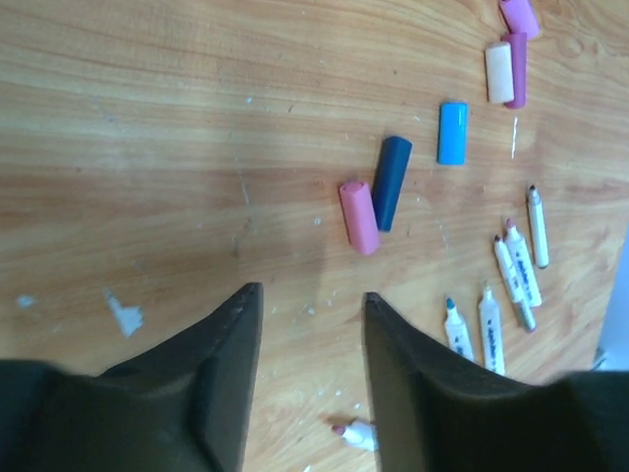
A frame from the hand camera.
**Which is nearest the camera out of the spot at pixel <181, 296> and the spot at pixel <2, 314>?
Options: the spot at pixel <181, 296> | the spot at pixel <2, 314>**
the spot at pixel <2, 314>

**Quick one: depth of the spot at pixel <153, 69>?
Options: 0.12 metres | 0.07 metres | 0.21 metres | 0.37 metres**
0.12 metres

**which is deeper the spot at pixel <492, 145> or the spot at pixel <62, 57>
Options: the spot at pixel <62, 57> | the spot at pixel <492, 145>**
the spot at pixel <492, 145>

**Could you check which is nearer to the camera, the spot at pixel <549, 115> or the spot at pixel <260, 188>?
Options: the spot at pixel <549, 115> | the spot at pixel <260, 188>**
the spot at pixel <260, 188>

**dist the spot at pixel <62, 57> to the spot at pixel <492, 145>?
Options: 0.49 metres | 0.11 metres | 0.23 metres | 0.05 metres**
0.23 metres

